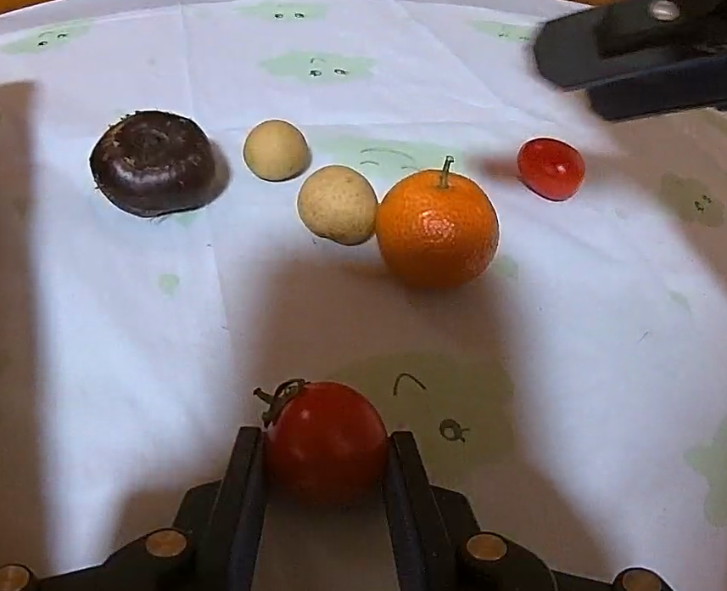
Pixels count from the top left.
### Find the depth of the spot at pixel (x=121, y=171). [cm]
16.1 centimetres.

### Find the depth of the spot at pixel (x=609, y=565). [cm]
11.7 centimetres.

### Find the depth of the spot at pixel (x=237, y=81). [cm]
25.3 centimetres.

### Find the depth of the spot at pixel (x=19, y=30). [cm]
28.7 centimetres.

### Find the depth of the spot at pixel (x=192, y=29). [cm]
29.6 centimetres.

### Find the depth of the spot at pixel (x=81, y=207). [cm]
17.2 centimetres.

